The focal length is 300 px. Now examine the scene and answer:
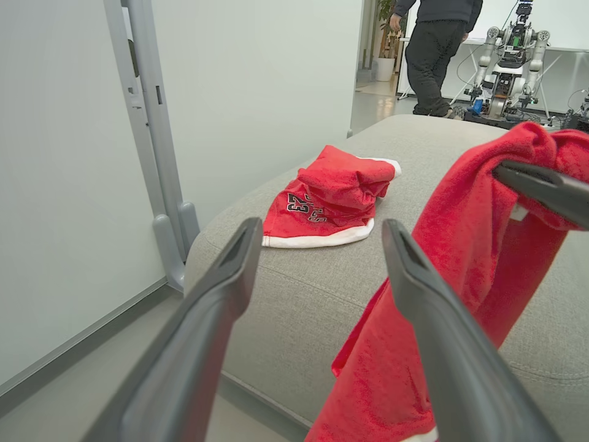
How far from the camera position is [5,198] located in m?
0.442

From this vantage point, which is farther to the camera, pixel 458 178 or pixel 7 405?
pixel 7 405

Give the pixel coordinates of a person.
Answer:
[437, 36]

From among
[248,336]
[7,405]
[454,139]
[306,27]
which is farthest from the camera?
[306,27]

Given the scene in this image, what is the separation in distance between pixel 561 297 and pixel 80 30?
742 mm

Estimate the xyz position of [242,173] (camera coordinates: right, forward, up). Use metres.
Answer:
(-0.145, 0.870, 0.138)

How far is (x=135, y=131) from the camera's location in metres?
0.580

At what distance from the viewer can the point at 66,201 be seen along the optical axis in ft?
1.685

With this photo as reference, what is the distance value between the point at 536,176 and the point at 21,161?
0.604 meters

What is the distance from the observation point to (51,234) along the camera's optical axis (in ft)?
1.666

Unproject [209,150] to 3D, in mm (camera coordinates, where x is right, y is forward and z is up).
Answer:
(-205, 744, 175)

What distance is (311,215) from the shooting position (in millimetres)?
425

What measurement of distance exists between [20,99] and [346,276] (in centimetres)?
51.0

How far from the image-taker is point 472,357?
57 mm

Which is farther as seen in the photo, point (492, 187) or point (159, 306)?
point (159, 306)

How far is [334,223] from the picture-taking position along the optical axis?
400 mm

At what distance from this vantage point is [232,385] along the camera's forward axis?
584mm
